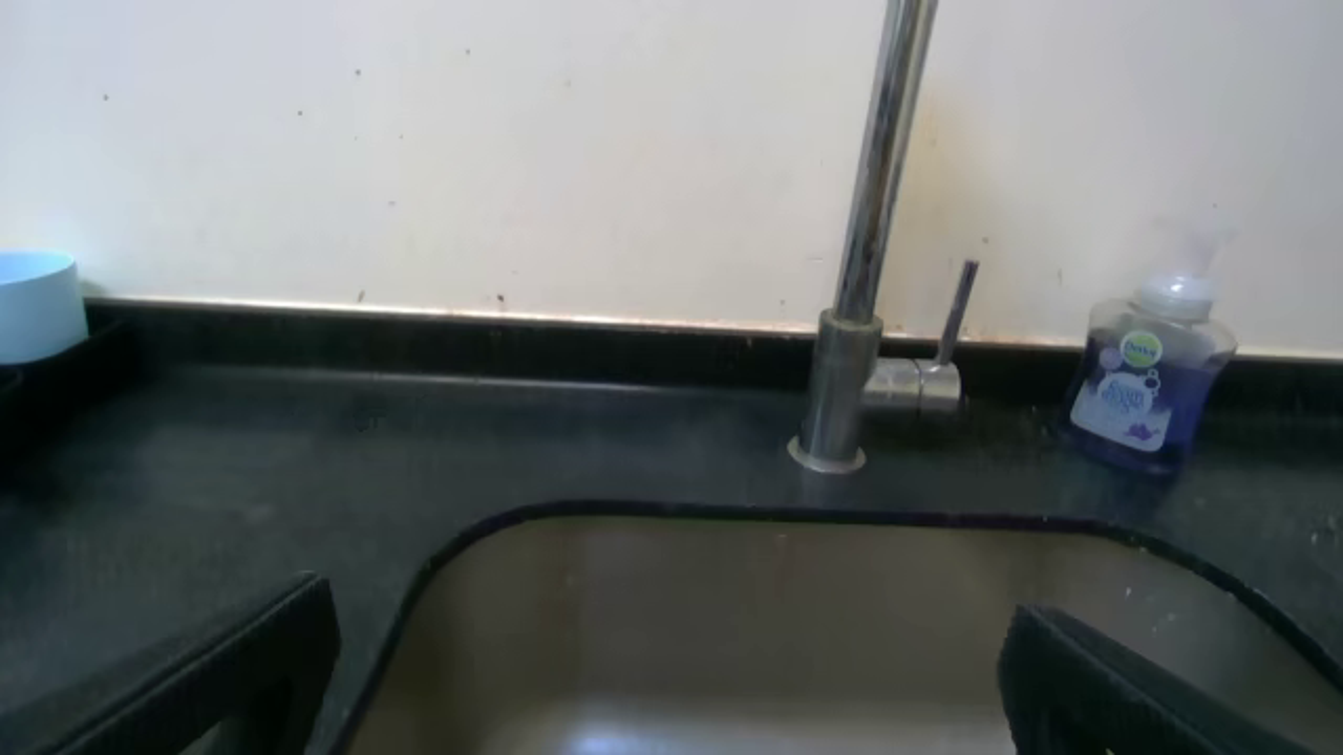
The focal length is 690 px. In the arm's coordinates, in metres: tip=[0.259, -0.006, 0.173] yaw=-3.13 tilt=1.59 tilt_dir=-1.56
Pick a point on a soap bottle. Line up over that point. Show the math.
Soap bottle: pixel (1144, 378)
Going straight down, the gripper lands: below the picture
Offset right in the picture ≈ 0.297 m
Offset up in the picture ≈ 0.318 m
Picture right, in the arm's axes = (cos(yaw), sin(yaw)) = (cos(-3.13), sin(-3.13)) = (-1.000, -0.012)
Picture up, in the arm's axes = (-sin(yaw), cos(yaw)) = (0.012, -1.000)
Move = offset right · picture right + offset up · picture up = 0.297 · (-1.000, -0.012) + 0.318 · (0.012, -1.000) = (-0.293, -0.322) m
New position = tip + move = (0.259, -0.006) + (-0.293, -0.322) = (-0.034, -0.328) m
Distance to move = √((-0.293)² + (-0.322)²) = 0.435 m
Already lined up (within 0.02 m)? 0.435 ≥ 0.02, so no
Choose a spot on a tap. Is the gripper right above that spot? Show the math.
Tap: pixel (882, 210)
Going straight down, the gripper lands: below the picture
Offset right in the picture ≈ 0.109 m
Offset up in the picture ≈ 0.299 m
Picture right, in the arm's axes = (cos(yaw), sin(yaw)) = (cos(-3.13), sin(-3.13)) = (-1.000, -0.012)
Picture up, in the arm's axes = (-sin(yaw), cos(yaw)) = (0.012, -1.000)
Move = offset right · picture right + offset up · picture up = 0.109 · (-1.000, -0.012) + 0.299 · (0.012, -1.000) = (-0.105, -0.300) m
New position = tip + move = (0.259, -0.006) + (-0.105, -0.300) = (0.154, -0.306) m
Distance to move = √((-0.105)² + (-0.300)²) = 0.318 m
Lined up (within 0.02 m)? 0.318 ≥ 0.02, so no
